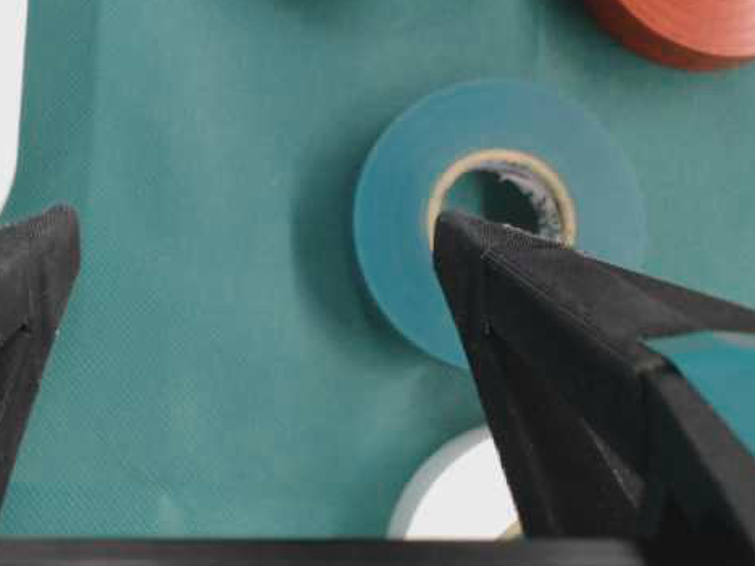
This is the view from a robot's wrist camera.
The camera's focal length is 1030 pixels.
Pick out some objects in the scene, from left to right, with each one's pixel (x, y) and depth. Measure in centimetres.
- white tape roll: [462, 492]; 24.2 cm
- blue tape roll: [584, 191]; 25.4 cm

